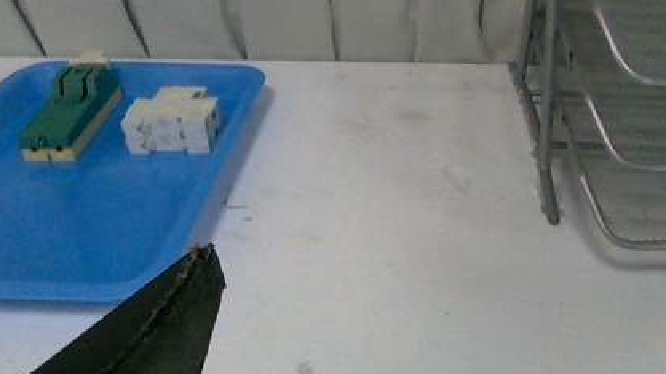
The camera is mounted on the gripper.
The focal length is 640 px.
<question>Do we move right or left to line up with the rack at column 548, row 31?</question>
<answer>Right</answer>
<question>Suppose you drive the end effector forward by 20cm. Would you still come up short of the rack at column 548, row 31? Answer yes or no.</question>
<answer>Yes</answer>
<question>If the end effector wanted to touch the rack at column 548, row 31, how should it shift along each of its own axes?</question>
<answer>10.2cm right, then 12.5cm down, then 40.0cm forward</answer>
